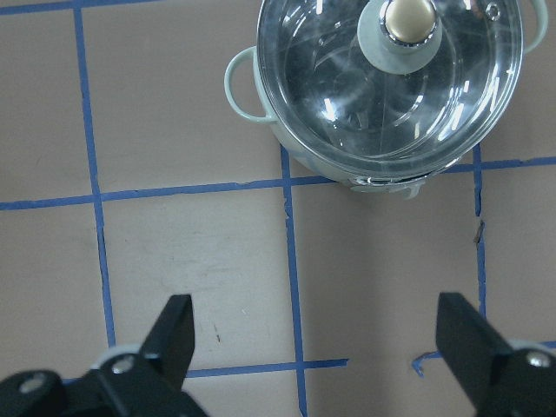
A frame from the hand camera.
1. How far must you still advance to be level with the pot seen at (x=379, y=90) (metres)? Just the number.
0.326
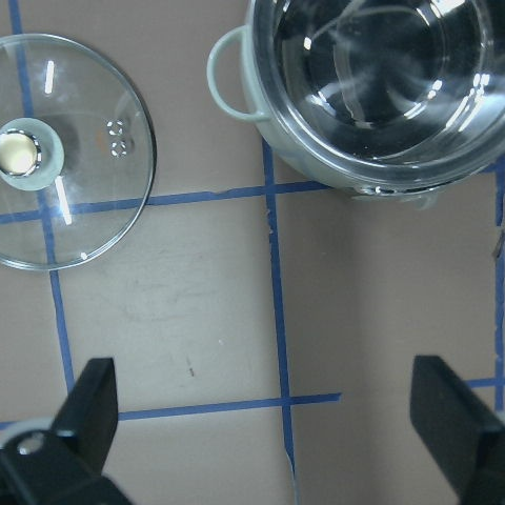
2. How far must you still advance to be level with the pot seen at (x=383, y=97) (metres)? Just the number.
0.330
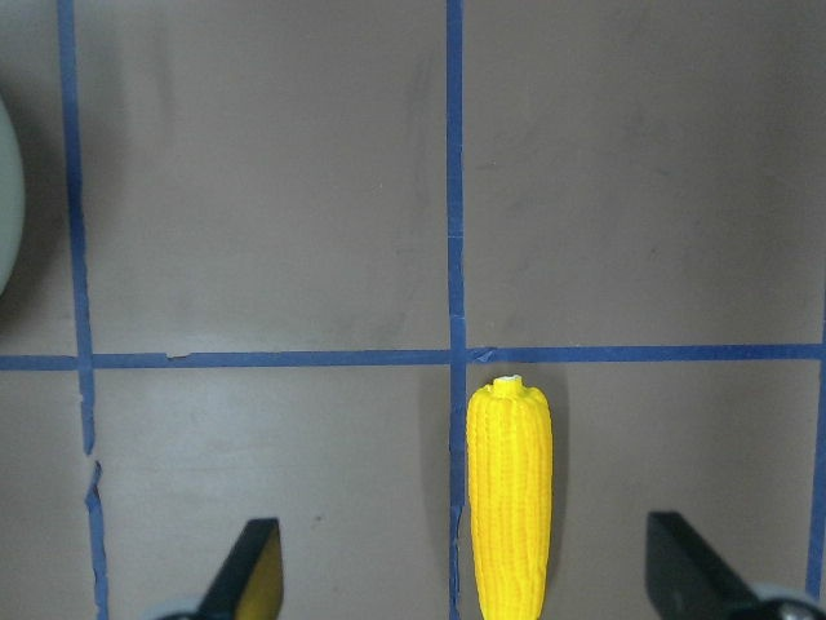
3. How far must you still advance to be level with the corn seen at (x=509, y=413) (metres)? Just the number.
0.184
